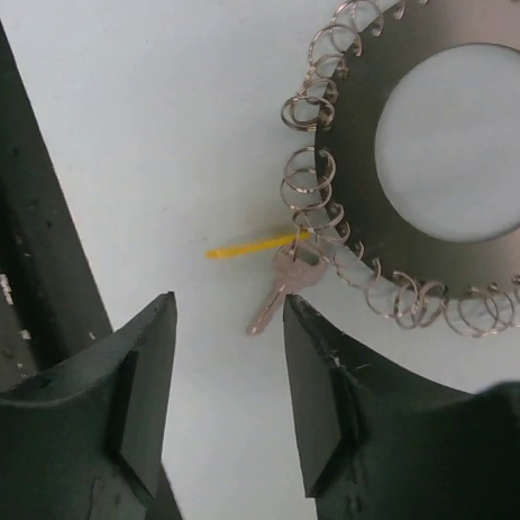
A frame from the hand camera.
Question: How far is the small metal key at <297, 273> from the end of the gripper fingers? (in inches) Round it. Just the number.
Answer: 3

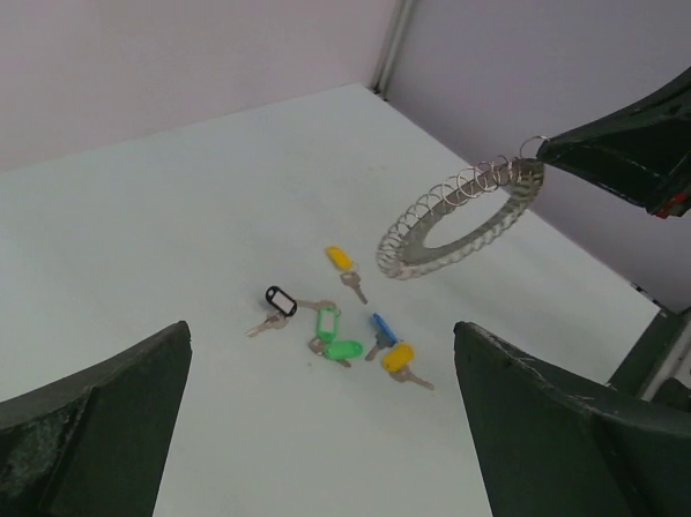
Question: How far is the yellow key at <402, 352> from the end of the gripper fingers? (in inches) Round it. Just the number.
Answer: 16

